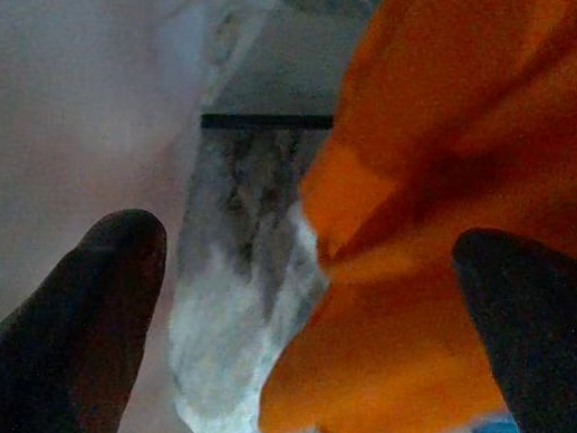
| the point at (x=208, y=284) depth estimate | 65.1 centimetres |
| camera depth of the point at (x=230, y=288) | 65.7 centimetres |
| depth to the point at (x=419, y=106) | 14.0 centimetres |
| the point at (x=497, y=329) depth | 8.5 centimetres |
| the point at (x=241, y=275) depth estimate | 65.6 centimetres |
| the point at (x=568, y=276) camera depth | 7.4 centimetres |
